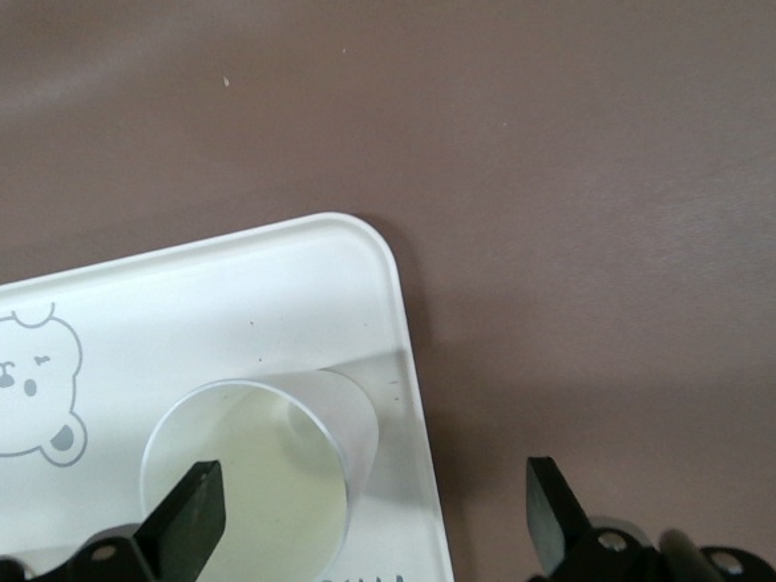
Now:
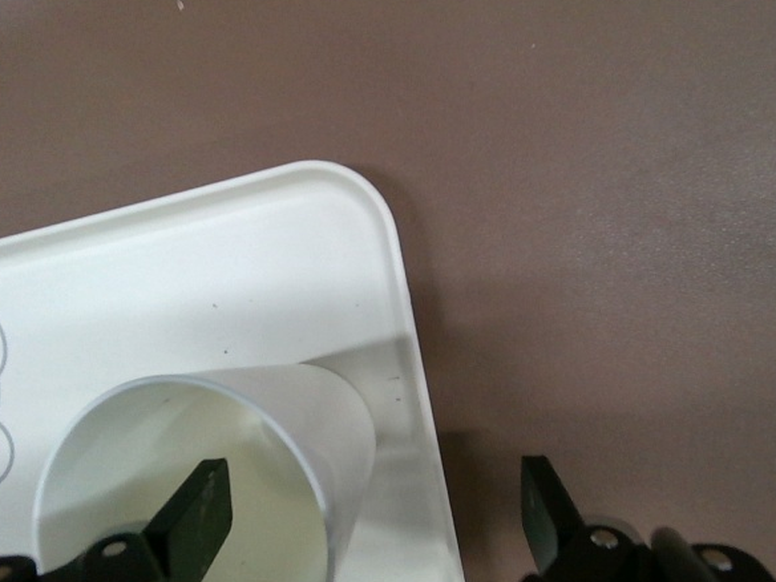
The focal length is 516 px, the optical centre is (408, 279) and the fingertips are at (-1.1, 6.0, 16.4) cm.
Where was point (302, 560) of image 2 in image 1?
[319, 517]
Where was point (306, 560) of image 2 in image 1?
[327, 516]
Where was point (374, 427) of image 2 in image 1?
[377, 422]
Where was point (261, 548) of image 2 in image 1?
[288, 509]
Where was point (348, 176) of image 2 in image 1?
[358, 224]
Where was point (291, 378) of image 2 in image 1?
[315, 382]
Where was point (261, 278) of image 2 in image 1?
[288, 302]
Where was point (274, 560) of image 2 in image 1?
[298, 517]
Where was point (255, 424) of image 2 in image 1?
[283, 416]
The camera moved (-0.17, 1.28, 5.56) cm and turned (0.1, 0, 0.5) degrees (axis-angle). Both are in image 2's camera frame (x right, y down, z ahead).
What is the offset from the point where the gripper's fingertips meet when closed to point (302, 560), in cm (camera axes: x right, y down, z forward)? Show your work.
In image 1: (319, 517)
Lens distortion: small
Without the rotation = (319, 517) rotated by (-0.1, 0, -0.5) degrees = (321, 519)
Parallax in y = 519 - 560 = -41 px
Pixels from centre = 519 - 279 = 240 px
Depth = (focal length × move down - pixels from centre × move ahead) / parallax = (516 × 1.28 - 240 × 5.56) / (-41) = (660.48 - 1334.4) / (-41) = -673.92 / (-41) = 16.4 cm
Right of the camera = (x - centre x) × depth / focal length = (302 - 408) × 16.4 / 516 = -3.4 cm
Down from the camera = (y - centre y) × depth / focal length = (560 - 279) × 16.4 / 516 = 8.9 cm
From the fingertips = (right, down, depth) - fingertips = (-3.4, 8.9, 16.4) - (-1.1, 6.0, 16.4) = (-2.3, 2.9, 0.0) cm
Between the fingers? no
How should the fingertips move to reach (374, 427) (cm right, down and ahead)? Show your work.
In image 1: (377, 422)
Lens distortion: small
Without the rotation = (377, 422) rotated by (-0.1, 0, -0.5) degrees = (378, 423)
Parallax in x = 378 - 374 = 4 px, too small to triangulate
Depth by eye ≈ 19.6 cm
Right of the camera = (x - centre x) × depth / focal length = (374 - 408) × 19.6 / 516 = -1.3 cm
Down from the camera = (y - centre y) × depth / focal length = (427 - 279) × 19.6 / 516 = 5.6 cm
From the fingertips = (right, down, depth) - fingertips = (-1.3, 5.6, 19.6) - (-1.1, 6.0, 16.4) = (-0.2, -0.4, 3.2) cm
Between the fingers? no
